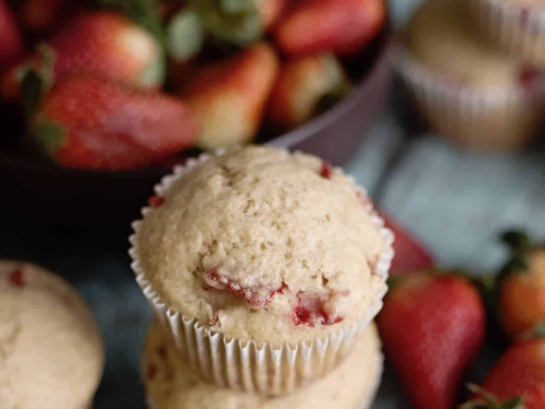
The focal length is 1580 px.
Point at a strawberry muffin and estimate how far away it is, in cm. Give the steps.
Position in the image: (262, 266)
Opposite edges: (138, 222), (380, 306)
Span in the image = sqrt((380 - 138)^2 + (306 - 222)^2) = 256 px
Physical span: about 6.5 cm
Distance = focal length * physical span / span in the image = 1580 * 6.5 / 256 = 40.1 cm
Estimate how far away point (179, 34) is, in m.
0.499
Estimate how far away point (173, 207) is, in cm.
40.9
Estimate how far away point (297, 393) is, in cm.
42.7
